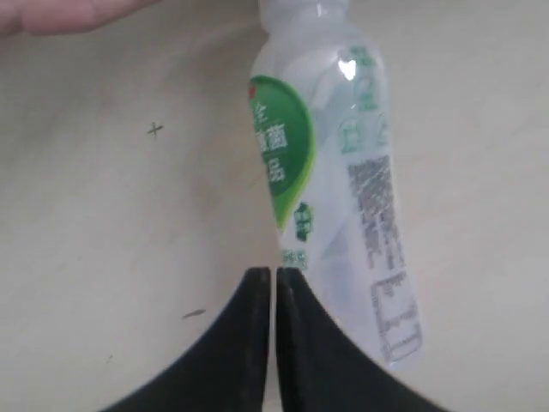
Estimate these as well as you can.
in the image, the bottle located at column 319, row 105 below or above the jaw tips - above
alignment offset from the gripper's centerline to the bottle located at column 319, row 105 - right by 2 cm / up by 4 cm
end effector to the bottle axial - 7 cm
